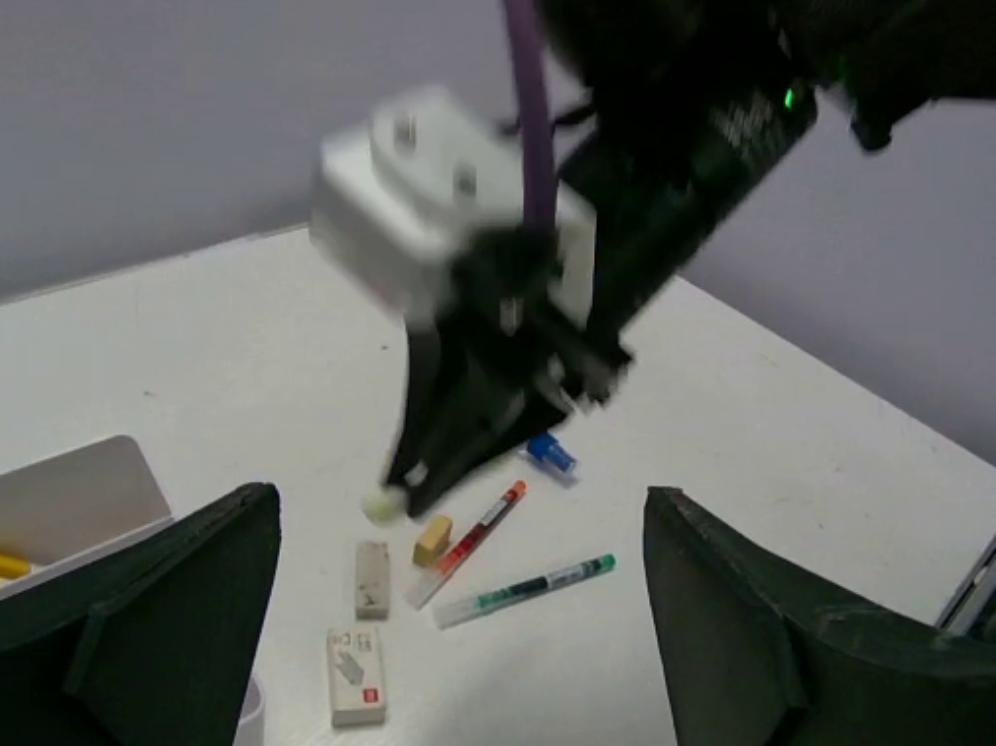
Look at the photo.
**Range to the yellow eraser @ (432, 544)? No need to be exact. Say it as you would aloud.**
Twenty-one inches

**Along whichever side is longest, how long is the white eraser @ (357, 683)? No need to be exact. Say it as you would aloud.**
Two inches

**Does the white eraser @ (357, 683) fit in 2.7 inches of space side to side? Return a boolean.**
True

